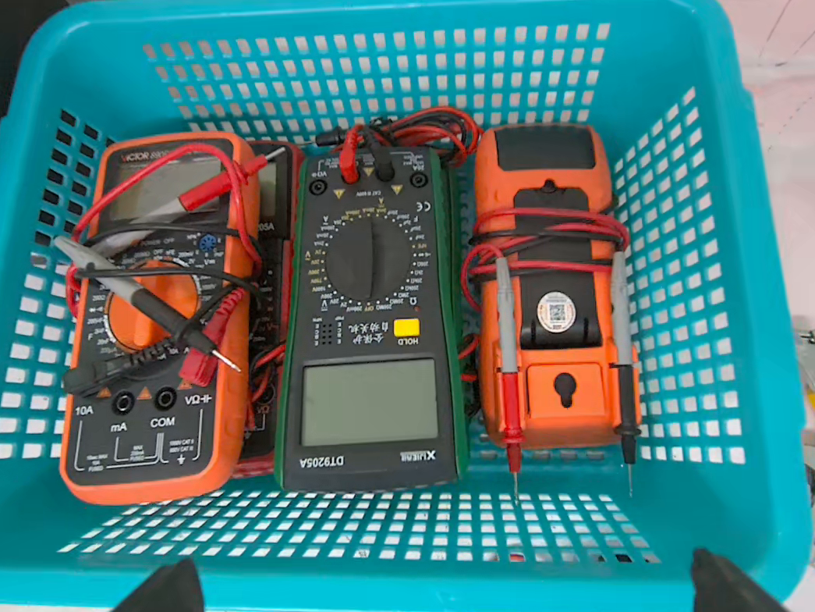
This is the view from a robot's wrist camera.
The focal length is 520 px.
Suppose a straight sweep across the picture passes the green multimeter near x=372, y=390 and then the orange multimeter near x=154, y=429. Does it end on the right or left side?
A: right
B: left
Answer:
B
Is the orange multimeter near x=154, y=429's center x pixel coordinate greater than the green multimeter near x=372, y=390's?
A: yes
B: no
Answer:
B
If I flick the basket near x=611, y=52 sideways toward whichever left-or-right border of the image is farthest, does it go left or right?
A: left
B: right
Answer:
A
